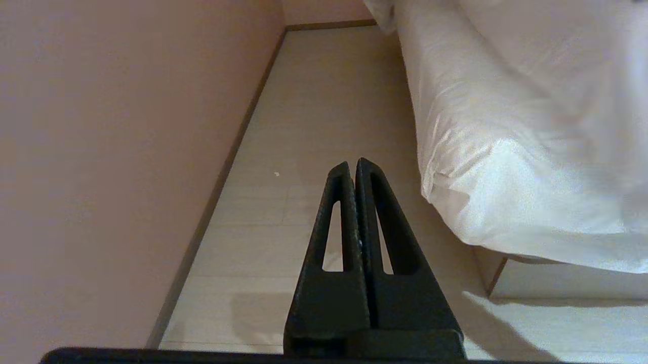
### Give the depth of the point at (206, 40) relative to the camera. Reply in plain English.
Its depth is about 1.092m.

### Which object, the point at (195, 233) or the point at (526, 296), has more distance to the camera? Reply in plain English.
It would be the point at (195, 233).

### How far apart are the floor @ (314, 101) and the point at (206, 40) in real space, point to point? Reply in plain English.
It comes to 0.584m.

